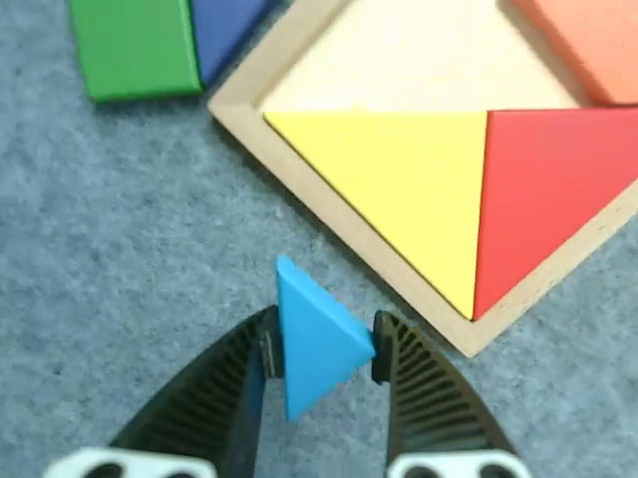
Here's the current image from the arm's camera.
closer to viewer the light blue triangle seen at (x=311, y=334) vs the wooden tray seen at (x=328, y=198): light blue triangle
